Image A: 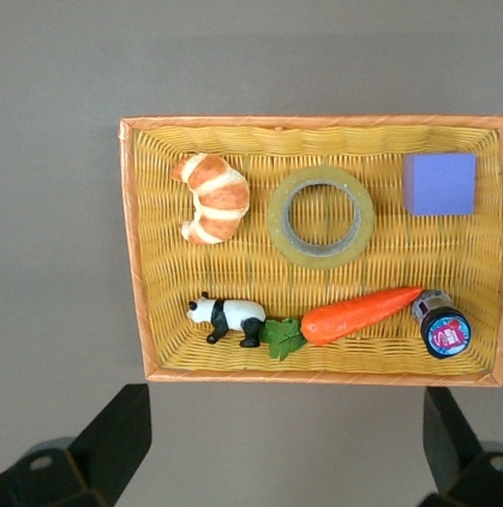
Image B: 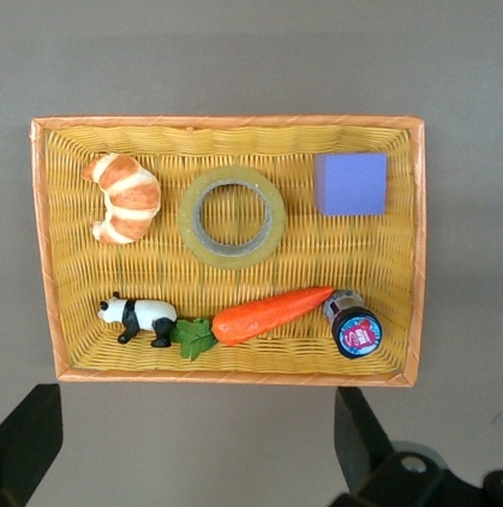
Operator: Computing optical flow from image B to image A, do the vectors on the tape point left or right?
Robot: right
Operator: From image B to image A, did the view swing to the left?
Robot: yes
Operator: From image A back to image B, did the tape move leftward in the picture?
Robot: yes
